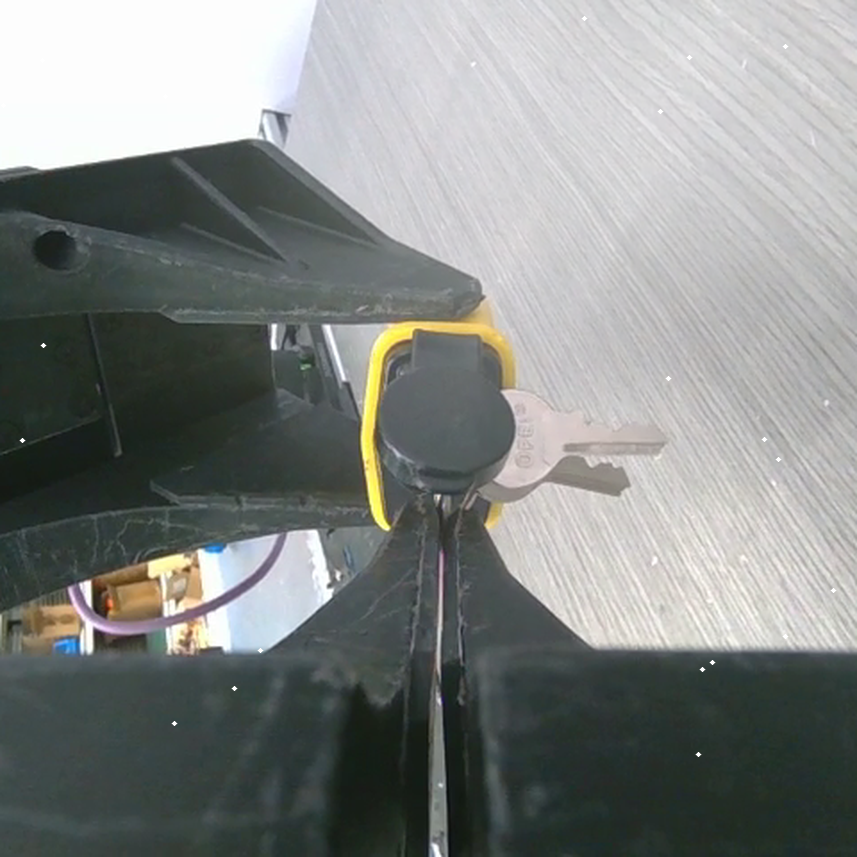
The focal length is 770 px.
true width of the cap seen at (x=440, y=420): 2 centimetres
